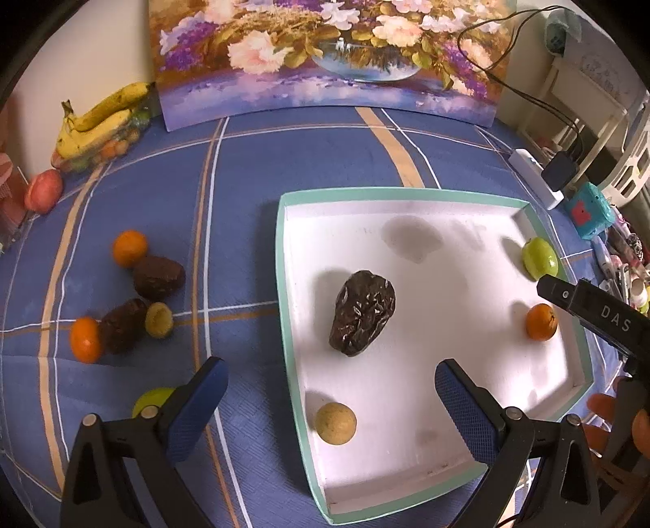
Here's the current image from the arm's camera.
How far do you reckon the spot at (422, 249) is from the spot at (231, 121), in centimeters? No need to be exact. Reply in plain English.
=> That's roughly 30 cm.
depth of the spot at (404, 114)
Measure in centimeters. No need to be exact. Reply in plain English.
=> Close to 32 cm.
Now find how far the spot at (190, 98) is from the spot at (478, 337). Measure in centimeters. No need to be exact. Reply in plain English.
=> I'd say 45 cm.
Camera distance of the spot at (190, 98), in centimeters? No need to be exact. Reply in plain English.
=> It's 24 cm away.
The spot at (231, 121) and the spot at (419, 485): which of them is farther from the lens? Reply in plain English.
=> The spot at (231, 121), I'd say.
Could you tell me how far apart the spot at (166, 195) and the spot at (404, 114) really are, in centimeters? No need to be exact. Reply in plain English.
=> Around 36 cm, point to point.
